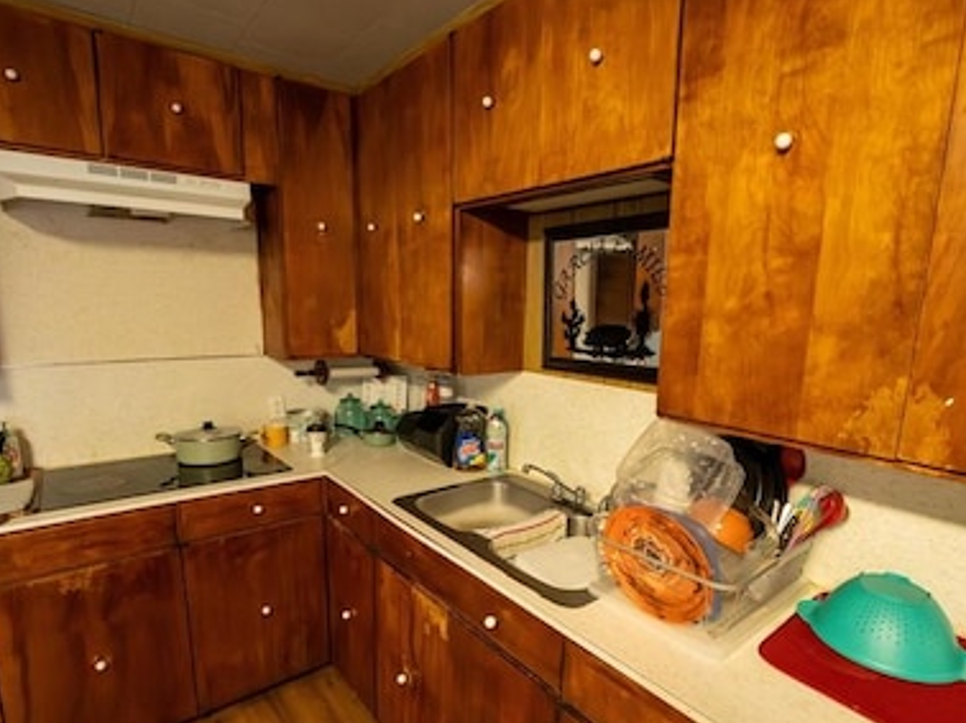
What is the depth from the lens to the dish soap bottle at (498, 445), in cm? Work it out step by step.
Edge pixels: (497, 407), (497, 473)
Actual size across the line of sight ~ 24.3 cm
Size in the image = 473 - 407 = 66 px
Focal length ~ 550 px
Distance from the camera = focal length * actual size / size in the image = 550 * 24.3 / 66 = 202.5 cm
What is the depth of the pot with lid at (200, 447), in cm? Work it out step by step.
Edge pixels: (170, 450), (245, 437)
Actual size across the line of sight ~ 28.1 cm
Size in the image = sqrt((245 - 170)**2 + (450 - 437)**2) = 76 px
Distance from the camera = focal length * actual size / size in the image = 550 * 28.1 / 76 = 203.4 cm
